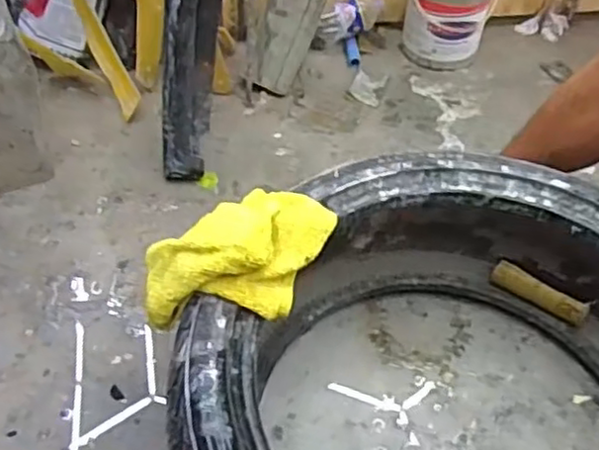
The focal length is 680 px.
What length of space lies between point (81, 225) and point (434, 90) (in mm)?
767

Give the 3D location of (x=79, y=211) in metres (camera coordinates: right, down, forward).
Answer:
(-0.379, -0.024, 1.167)

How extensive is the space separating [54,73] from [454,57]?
0.834m

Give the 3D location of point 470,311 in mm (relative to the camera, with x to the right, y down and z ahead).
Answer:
(265, 134, 1072)

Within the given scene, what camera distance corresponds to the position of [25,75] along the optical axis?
105.8 cm

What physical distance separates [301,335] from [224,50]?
0.686 metres

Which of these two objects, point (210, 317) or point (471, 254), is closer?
point (210, 317)

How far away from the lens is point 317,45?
1.517m

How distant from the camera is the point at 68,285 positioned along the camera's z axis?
1.051 meters

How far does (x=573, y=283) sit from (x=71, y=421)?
75.7 centimetres

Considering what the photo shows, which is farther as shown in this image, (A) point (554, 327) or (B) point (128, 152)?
(B) point (128, 152)

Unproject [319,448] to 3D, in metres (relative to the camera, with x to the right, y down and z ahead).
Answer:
(0.027, 0.295, 0.904)

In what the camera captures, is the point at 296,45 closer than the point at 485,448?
No

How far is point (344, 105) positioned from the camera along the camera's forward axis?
4.584 feet

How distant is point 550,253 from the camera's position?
1052mm

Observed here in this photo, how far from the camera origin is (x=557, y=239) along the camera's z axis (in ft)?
3.412

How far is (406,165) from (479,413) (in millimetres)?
358

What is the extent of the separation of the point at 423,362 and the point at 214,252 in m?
0.418

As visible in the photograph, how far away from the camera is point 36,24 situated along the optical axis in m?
1.431

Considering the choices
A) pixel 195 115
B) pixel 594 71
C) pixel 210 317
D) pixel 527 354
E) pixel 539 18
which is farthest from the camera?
pixel 539 18

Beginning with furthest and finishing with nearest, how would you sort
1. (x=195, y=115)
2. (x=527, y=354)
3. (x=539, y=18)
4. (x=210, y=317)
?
(x=539, y=18) > (x=195, y=115) > (x=527, y=354) > (x=210, y=317)

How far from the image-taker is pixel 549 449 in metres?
0.929

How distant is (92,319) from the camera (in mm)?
1017
